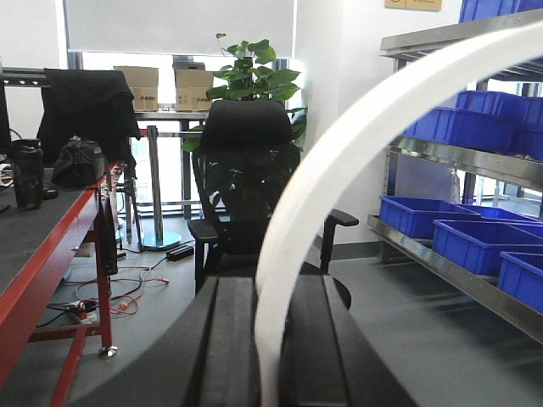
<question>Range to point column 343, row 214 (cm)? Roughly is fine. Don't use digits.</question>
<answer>One hundred sixty-four centimetres</answer>
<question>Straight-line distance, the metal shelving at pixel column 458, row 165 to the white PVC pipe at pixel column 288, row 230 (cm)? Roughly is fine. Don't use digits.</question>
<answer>Two hundred centimetres</answer>
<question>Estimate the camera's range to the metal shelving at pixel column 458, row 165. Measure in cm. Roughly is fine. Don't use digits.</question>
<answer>One hundred eighty-eight centimetres</answer>
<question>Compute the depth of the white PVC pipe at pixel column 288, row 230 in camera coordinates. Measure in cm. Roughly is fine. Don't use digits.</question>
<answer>Eight centimetres</answer>
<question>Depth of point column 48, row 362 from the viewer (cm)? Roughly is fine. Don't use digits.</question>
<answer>One hundred seventy-five centimetres</answer>
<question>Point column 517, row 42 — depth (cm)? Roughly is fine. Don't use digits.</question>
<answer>Eight centimetres</answer>
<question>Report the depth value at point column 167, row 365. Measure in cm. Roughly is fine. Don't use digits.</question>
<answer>Seven centimetres</answer>
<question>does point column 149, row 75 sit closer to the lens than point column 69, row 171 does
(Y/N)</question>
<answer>N</answer>
